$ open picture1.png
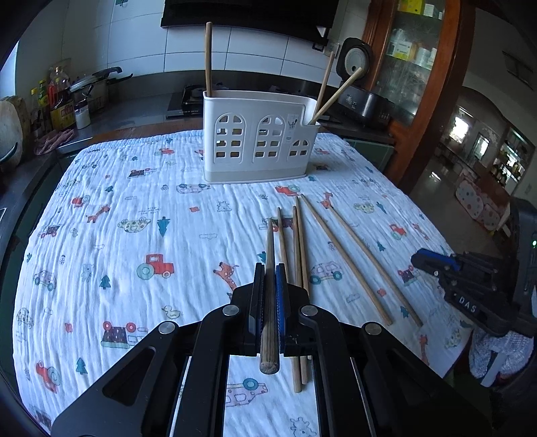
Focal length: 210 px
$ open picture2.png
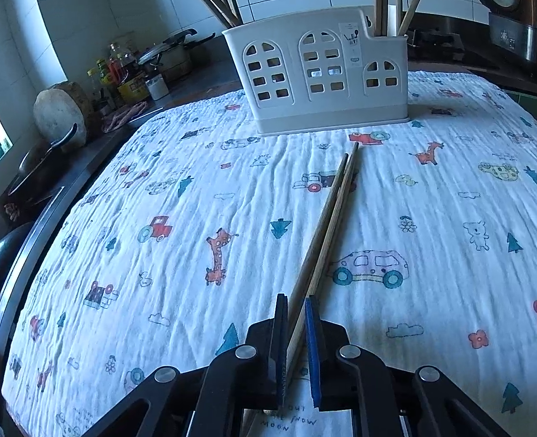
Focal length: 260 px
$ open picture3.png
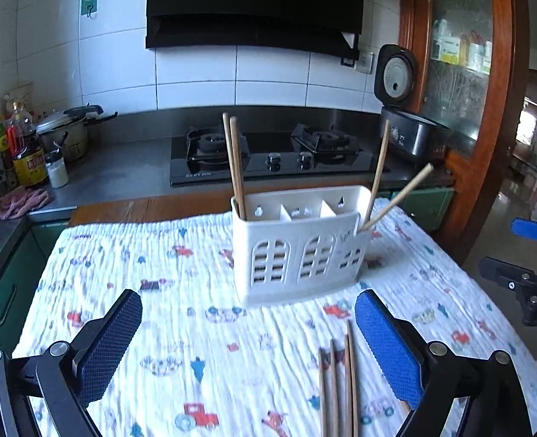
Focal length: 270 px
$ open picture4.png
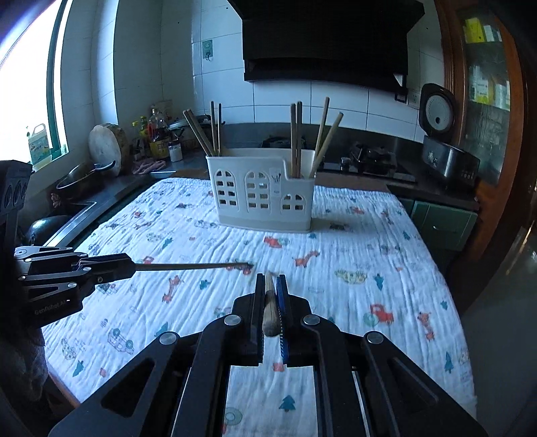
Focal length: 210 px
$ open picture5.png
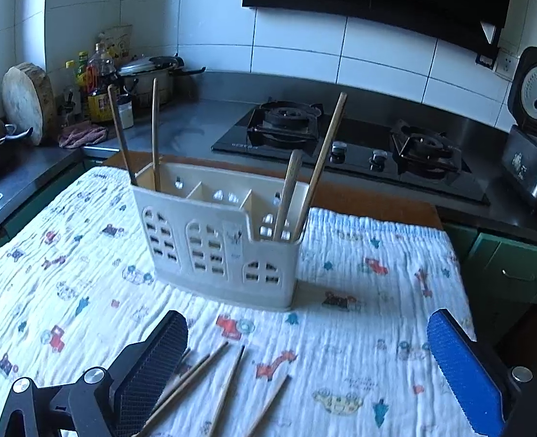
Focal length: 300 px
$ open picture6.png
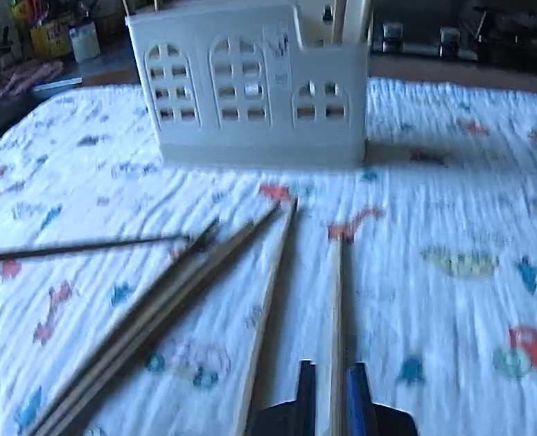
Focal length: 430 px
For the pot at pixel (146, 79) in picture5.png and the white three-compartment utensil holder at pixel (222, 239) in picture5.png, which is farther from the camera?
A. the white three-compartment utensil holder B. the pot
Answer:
B.
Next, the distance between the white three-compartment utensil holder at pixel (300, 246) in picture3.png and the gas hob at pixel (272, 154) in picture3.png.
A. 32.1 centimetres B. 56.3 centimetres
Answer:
B.
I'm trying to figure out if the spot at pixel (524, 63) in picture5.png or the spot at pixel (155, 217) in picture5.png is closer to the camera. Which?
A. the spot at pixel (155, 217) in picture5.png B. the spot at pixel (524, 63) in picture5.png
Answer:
A.
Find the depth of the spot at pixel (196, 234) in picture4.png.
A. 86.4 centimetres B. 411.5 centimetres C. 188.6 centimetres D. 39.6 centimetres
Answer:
D.
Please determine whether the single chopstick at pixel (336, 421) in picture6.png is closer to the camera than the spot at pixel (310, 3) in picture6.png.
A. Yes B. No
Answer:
A.
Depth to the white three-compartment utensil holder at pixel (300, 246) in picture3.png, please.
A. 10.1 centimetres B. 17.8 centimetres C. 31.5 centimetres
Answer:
C.
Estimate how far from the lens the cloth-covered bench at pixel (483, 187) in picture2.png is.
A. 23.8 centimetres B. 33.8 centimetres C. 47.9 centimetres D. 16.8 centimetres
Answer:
D.
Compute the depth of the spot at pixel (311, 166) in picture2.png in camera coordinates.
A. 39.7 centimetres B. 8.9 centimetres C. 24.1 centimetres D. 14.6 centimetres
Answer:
C.
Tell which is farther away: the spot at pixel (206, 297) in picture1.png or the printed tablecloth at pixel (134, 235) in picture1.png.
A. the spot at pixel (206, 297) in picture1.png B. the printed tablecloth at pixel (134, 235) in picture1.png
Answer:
B.
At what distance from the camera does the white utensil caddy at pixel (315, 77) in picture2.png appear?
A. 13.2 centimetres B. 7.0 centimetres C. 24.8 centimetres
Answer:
C.
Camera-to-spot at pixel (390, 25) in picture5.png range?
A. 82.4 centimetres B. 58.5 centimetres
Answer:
A.
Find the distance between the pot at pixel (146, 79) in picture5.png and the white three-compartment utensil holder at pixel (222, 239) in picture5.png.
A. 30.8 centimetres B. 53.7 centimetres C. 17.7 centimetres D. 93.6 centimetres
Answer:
D.
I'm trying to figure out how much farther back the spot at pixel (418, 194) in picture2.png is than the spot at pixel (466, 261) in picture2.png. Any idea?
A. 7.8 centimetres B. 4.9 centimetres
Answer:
B.
